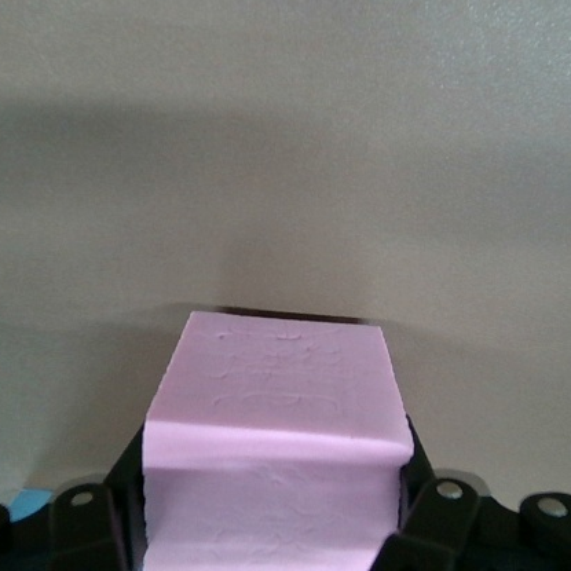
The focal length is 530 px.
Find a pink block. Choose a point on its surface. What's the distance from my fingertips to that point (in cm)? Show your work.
Where the fingertips would meet: pixel (277, 436), depth ≈ 16.4 cm
Pink block: pixel (277, 434), depth ≈ 11.8 cm
Forward = object depth − fingertip depth = 11.8 − 16.4 = -4.6 cm
Right of the fingertips ≈ 0.3 cm
Down from the fingertips ≈ -1.7 cm
Distance = √(forward² + right² + down²) = √((-4.6)² + 0.3² + (-1.7)²) = 4.9 cm
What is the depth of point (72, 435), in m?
0.197
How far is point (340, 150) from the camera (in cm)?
16.9
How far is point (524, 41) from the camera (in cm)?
16.0
